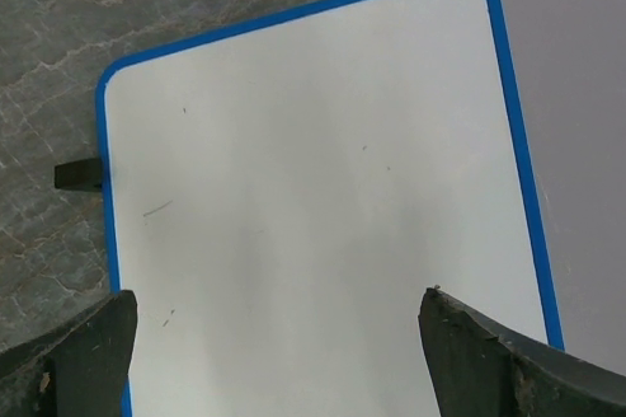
At what distance from the camera does the whiteboard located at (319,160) appear?
Answer:
~0.24 m.
The whiteboard, relative to the gripper: left side or right side?
Answer:
Right.
